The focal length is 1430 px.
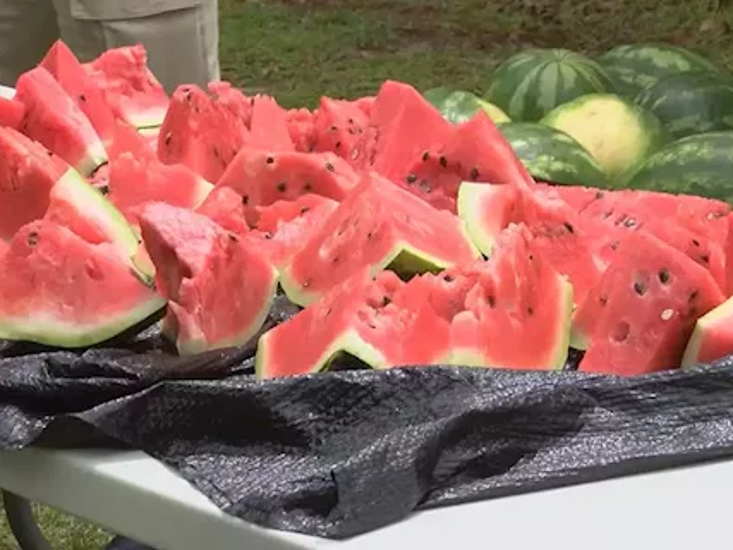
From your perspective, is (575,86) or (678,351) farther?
(575,86)

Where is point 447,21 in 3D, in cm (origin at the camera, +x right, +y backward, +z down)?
(41, -735, -130)

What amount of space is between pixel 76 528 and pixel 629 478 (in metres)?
1.98

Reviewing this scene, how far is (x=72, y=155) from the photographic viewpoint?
1733mm

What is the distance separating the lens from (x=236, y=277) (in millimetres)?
1334

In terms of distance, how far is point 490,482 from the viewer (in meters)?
1.08

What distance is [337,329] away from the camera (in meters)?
1.22

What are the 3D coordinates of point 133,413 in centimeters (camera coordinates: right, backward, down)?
(-19, -115, 11)

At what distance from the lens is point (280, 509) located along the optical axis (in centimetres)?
103

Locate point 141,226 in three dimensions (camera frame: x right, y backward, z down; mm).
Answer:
(-211, -1329, -46)

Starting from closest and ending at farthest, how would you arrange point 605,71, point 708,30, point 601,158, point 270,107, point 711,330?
point 711,330
point 270,107
point 601,158
point 605,71
point 708,30

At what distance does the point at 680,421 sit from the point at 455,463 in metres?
0.20

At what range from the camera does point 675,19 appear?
7.13 meters

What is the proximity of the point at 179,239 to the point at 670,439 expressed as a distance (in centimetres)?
47

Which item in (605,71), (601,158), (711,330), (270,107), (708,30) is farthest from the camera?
(708,30)

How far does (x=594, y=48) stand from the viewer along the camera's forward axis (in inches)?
271

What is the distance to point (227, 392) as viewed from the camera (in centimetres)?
114

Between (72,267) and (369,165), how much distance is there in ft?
1.49

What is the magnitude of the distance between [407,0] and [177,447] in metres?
6.75

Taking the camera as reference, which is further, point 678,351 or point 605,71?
point 605,71

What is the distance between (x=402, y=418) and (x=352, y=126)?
0.73 m

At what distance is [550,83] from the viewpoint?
7.51ft

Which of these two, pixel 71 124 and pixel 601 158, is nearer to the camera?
pixel 71 124
